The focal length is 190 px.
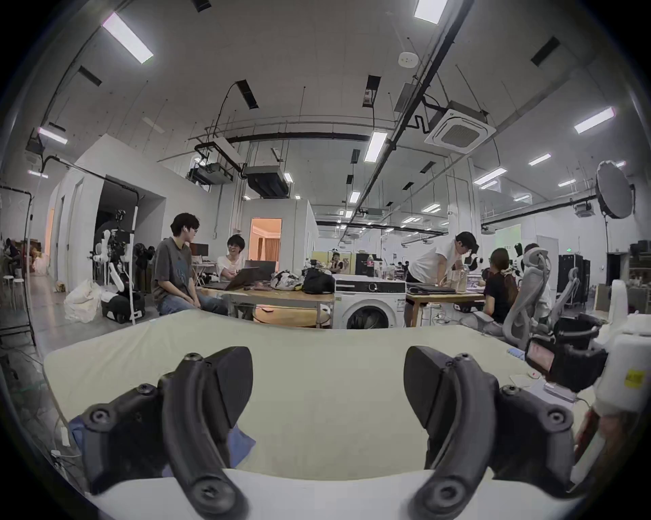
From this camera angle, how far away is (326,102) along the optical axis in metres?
4.032

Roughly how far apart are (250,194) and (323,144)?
3178 millimetres

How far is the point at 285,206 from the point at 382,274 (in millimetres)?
5423

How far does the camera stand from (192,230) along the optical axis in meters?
1.433

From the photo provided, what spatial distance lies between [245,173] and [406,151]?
217.46 inches

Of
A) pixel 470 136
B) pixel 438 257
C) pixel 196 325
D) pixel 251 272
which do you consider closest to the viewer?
pixel 196 325

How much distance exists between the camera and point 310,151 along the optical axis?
655.3 cm

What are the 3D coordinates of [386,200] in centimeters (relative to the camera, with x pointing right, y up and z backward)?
(300.3, 299.8, -898.0)

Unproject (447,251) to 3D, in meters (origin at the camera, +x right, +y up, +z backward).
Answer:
(1.294, 0.102, -1.796)

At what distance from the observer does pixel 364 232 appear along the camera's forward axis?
8.691 meters

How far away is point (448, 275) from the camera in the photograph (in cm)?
162.7

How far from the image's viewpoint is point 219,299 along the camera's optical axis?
1.465m

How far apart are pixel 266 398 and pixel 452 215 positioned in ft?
24.422

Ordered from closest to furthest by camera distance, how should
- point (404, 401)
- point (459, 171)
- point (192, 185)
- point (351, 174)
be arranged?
point (404, 401), point (192, 185), point (459, 171), point (351, 174)

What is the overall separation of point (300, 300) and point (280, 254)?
206.46 inches

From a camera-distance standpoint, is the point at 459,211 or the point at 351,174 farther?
the point at 351,174

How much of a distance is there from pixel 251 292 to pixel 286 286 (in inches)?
10.69

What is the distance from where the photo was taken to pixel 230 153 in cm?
368.2

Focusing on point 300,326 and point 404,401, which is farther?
point 300,326

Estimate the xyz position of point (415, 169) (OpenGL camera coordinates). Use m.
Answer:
(3.864, 3.905, -7.129)

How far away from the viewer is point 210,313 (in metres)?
1.153

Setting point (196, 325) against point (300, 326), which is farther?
point (300, 326)

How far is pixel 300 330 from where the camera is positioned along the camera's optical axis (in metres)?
1.100
